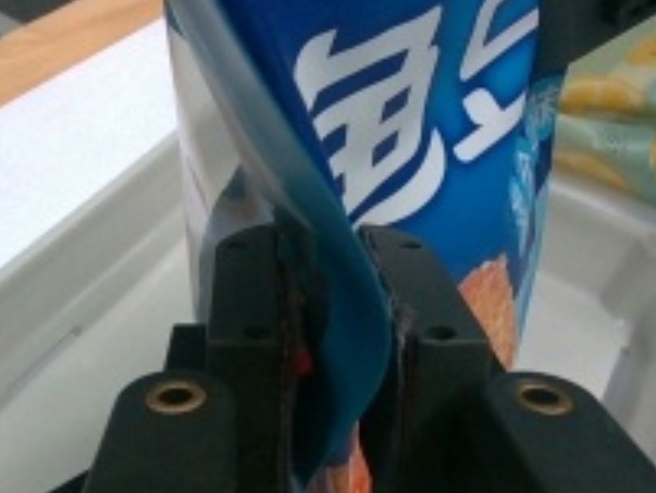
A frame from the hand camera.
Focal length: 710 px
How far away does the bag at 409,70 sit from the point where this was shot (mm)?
91mm.
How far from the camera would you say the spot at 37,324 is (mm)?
243mm.
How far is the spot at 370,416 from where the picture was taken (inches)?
3.4in.
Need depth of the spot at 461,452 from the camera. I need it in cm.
7.8cm.
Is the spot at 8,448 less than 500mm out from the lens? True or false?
True.
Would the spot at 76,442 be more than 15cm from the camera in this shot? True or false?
True.
